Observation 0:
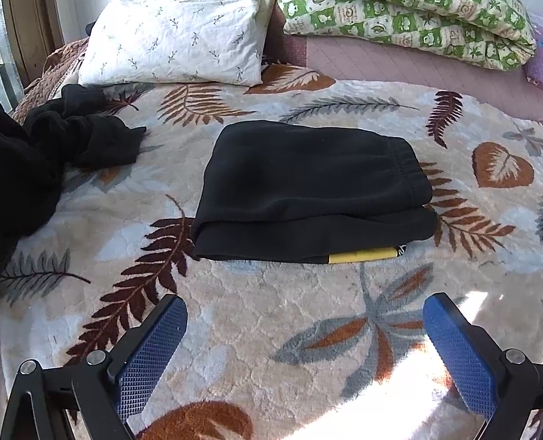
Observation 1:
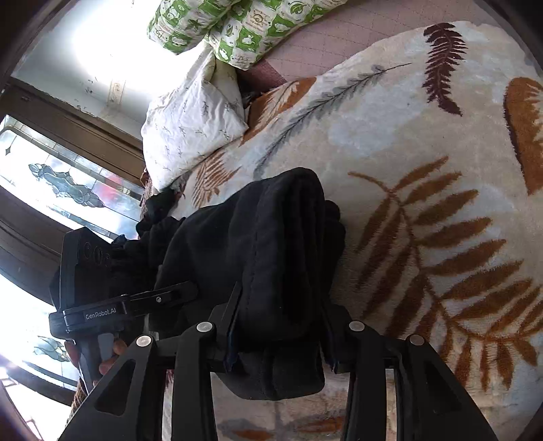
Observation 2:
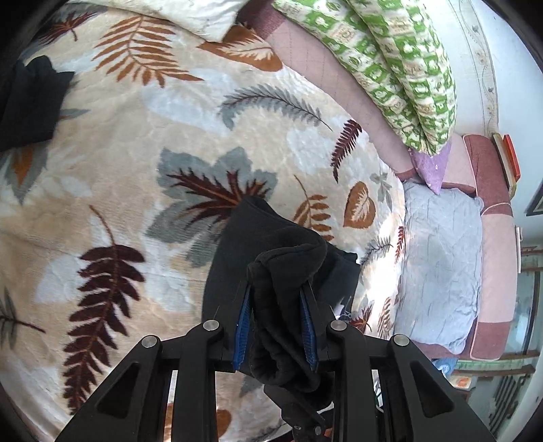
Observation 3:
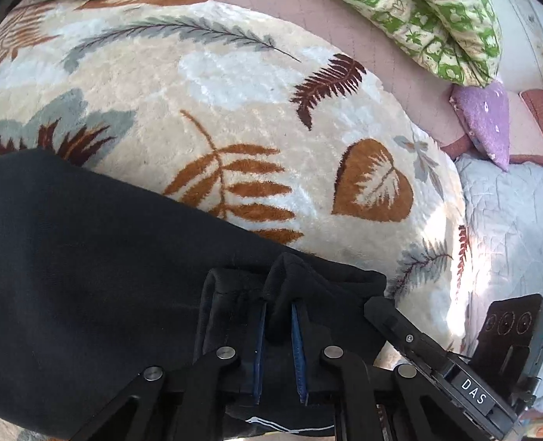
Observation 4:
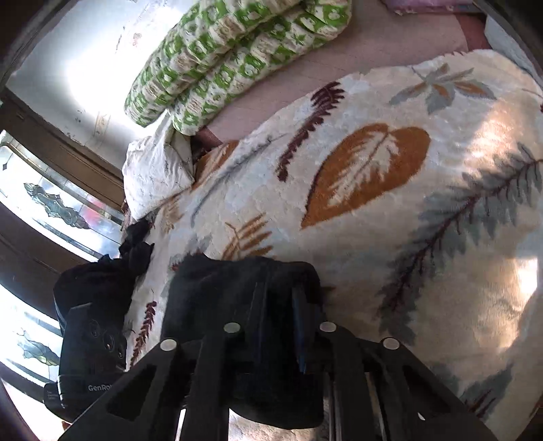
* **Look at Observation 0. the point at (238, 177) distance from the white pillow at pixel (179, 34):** 37 centimetres
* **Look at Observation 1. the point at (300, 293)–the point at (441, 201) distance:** 11 centimetres
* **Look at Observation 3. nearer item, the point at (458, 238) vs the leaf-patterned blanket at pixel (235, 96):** the leaf-patterned blanket at pixel (235, 96)
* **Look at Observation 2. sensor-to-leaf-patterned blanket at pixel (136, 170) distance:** 16 centimetres
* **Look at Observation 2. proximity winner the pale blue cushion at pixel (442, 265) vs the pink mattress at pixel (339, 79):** the pink mattress
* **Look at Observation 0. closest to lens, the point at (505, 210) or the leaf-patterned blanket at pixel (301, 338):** the leaf-patterned blanket at pixel (301, 338)
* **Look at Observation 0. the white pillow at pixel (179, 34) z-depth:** 41 centimetres
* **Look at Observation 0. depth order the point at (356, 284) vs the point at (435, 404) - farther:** the point at (356, 284)
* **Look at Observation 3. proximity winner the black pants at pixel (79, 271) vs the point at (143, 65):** the black pants at pixel (79, 271)
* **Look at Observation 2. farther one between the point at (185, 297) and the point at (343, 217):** the point at (343, 217)
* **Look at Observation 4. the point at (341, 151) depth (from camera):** 23 centimetres
